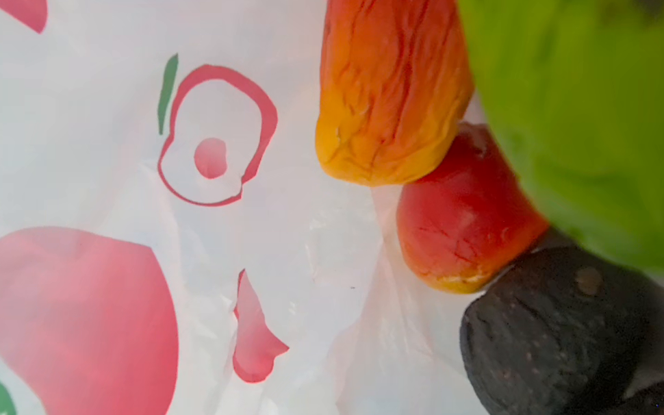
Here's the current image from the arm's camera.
From where this photo was taken, how far away is the surface at (x=407, y=129)? Use cm. Answer: 14.0cm
If you stretched a string from the surface at (x=358, y=164) straight to the surface at (x=407, y=129), how long would it be? Use cm. Answer: 1.9cm
Which one is farther, camera-wise: the surface at (x=406, y=224) or the surface at (x=411, y=67)? Answer: the surface at (x=406, y=224)
How far does the surface at (x=626, y=365) lie from the point of view of this shot? Use cm. Answer: 14.6cm
Please determine how far apart the surface at (x=439, y=135) and the surface at (x=411, y=67) are. Use cm. Answer: 2.4cm
